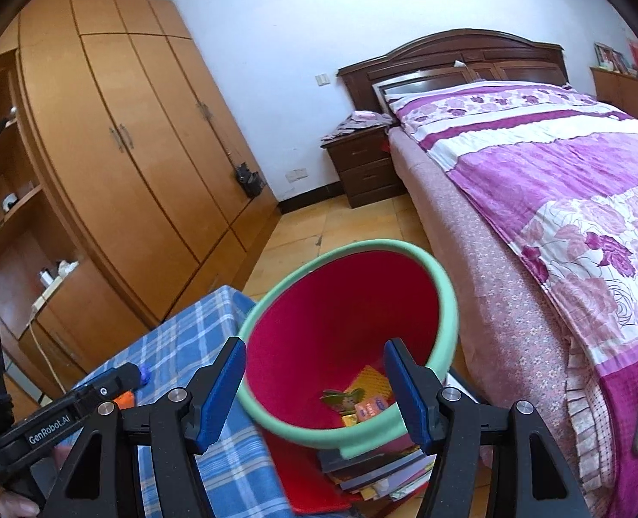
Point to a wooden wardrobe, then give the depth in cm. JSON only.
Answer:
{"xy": [130, 152], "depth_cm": 91.7}

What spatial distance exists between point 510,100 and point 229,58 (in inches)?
80.15

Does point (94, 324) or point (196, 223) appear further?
point (196, 223)

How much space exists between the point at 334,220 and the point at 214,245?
0.861 m

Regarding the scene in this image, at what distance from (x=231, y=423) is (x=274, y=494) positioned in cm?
9.8

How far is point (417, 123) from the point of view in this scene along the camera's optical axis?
1281 mm

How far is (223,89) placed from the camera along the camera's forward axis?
1751 millimetres

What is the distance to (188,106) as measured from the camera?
4.437ft

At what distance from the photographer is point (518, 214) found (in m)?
0.373

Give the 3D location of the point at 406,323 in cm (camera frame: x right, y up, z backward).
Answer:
(12.6, -9.2, -35.9)

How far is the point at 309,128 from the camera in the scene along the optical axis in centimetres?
191.9

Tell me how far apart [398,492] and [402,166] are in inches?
51.28

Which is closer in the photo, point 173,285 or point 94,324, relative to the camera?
point 94,324

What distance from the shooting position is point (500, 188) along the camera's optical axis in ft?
1.460

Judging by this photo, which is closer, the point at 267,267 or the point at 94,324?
the point at 94,324

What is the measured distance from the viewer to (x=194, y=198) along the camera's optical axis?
4.295 ft

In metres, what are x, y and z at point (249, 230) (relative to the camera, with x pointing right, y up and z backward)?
(-0.476, 0.195, -1.768)

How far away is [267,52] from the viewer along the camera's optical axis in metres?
1.562
